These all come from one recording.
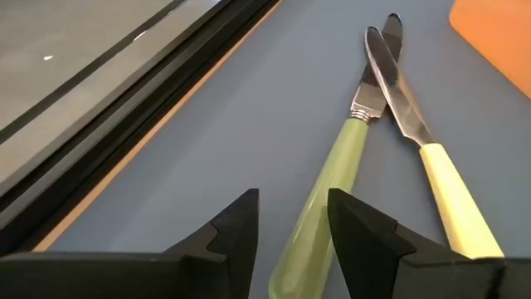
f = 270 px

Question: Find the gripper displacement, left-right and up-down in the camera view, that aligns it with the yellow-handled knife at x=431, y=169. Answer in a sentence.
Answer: To line the gripper up with the yellow-handled knife at x=431, y=169, it should move 6.8 cm to the right and 0.4 cm up.

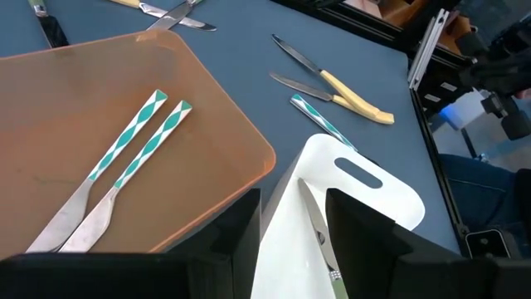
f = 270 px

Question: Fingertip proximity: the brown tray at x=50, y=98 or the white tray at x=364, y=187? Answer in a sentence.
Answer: Comparing the brown tray at x=50, y=98 with the white tray at x=364, y=187, the fingertips are nearer to the white tray.

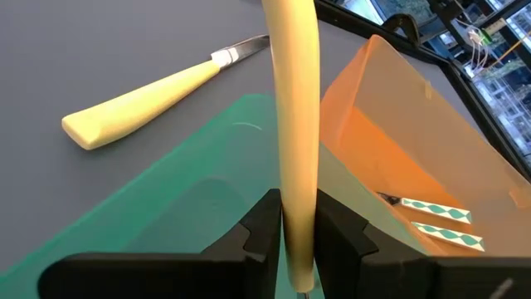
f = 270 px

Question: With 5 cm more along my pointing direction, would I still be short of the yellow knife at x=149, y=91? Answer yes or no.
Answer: yes

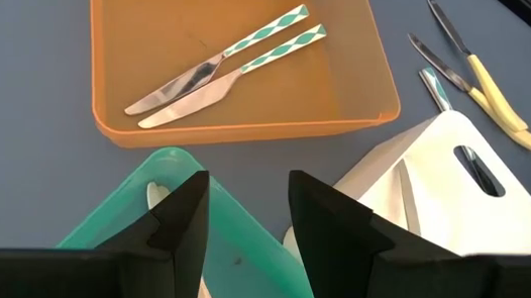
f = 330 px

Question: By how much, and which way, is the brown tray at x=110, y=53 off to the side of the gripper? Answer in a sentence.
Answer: Laterally, the brown tray at x=110, y=53 lies away from the gripper tips by 10.7 cm to the left.

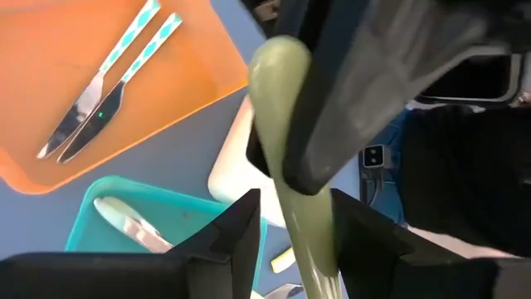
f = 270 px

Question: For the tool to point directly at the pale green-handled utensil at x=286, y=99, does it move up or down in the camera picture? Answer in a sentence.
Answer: To aim directly at the pale green-handled utensil at x=286, y=99, the end effector must shift, in its own camera frame, up.

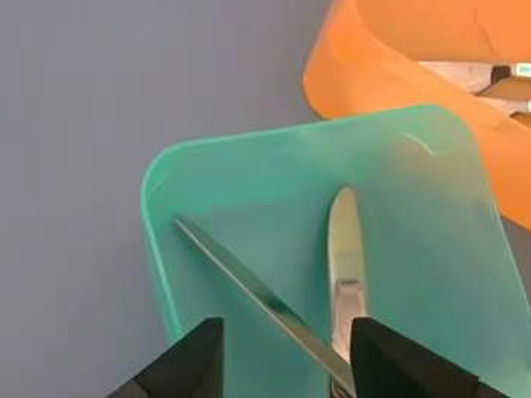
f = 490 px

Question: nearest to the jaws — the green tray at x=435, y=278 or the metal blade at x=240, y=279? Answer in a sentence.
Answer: For the green tray at x=435, y=278 versus the metal blade at x=240, y=279, the item nearer the tool tip is the metal blade.

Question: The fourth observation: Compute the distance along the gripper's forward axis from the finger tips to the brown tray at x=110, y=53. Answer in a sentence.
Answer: Ignoring sideways offset, the brown tray at x=110, y=53 is ahead of the fingertips along the tool axis by 20.1 cm.

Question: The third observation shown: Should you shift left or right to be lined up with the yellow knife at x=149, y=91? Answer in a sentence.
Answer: With respect to the fingers, the yellow knife at x=149, y=91 is located on the left.

